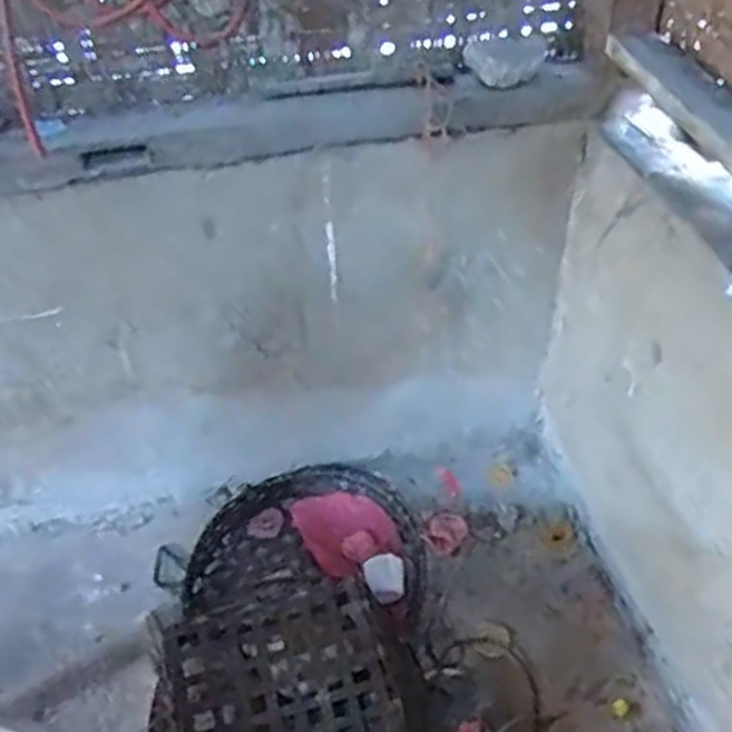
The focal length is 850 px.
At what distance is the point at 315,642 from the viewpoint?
136.1 centimetres

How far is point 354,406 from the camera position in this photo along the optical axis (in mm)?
1620

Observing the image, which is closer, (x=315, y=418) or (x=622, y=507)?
(x=622, y=507)

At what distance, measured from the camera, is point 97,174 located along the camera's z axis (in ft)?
3.855

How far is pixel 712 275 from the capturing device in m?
1.094

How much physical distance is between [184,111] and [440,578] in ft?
3.002

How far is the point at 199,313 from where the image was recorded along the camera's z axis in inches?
54.40

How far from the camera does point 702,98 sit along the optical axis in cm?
112.6

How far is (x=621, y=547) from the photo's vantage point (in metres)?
1.486

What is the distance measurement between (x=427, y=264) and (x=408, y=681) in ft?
2.214

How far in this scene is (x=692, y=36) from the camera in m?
1.141

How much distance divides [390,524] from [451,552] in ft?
0.411

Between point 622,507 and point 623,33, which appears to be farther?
point 622,507

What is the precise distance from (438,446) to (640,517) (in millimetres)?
457

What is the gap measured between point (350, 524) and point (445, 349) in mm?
377

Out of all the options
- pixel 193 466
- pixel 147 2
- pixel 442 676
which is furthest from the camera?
pixel 193 466

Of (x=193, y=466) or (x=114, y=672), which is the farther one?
(x=193, y=466)

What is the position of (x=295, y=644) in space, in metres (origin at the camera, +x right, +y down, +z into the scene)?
(-0.109, 0.436, 1.357)

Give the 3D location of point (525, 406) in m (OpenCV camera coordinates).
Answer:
(0.320, 0.079, 1.691)

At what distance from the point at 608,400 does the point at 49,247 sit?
36.15 inches

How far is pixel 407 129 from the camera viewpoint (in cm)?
123.8

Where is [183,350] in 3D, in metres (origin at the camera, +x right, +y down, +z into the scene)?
(-0.303, -0.027, 1.420)

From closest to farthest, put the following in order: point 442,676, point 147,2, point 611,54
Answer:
point 147,2
point 611,54
point 442,676
